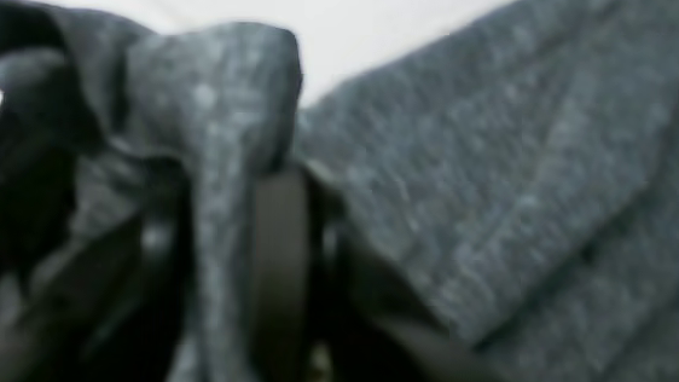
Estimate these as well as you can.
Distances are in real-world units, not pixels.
The Euclidean distance from the point at (398, 216) to the point at (278, 330) measures 0.13 m.
Judging by eye, the point at (278, 330) is 0.09 m from the camera.
Looking through the camera, the point at (599, 45) is about 0.27 m away.
The camera is separated from the point at (649, 359) by 0.24 m.
The z-distance from the camera to the point at (398, 216) is 0.22 m.
